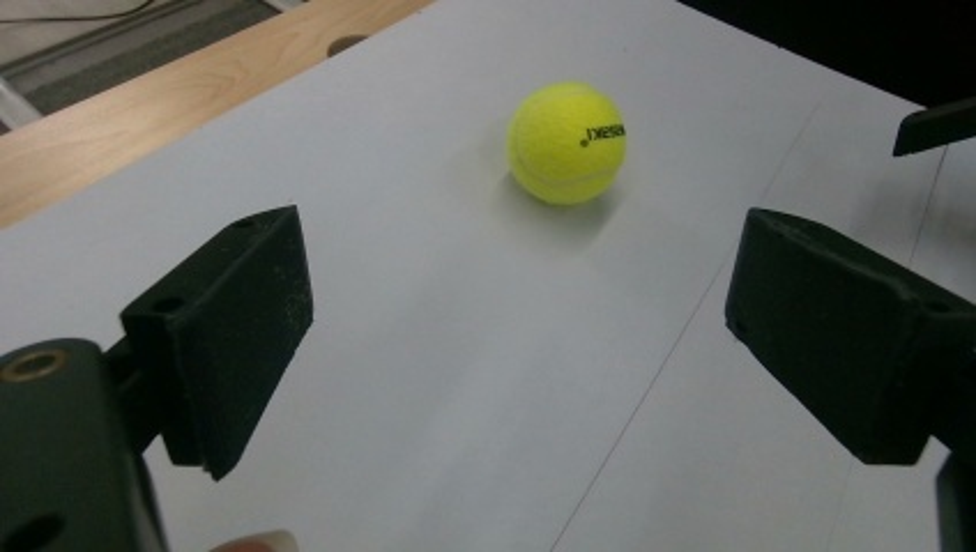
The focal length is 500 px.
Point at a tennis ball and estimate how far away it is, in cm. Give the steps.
Location: (567, 136)
Edges: (566, 83), (566, 203)
Apparent size = 203 - 83 = 120 px
Physical size ≈ 6.2 cm
Depth = focal length · physical size / apparent size = 500 · 6.2 / 120 = 25.8 cm
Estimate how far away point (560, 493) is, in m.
0.207
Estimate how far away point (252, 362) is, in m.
0.078
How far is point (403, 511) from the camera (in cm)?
19.6
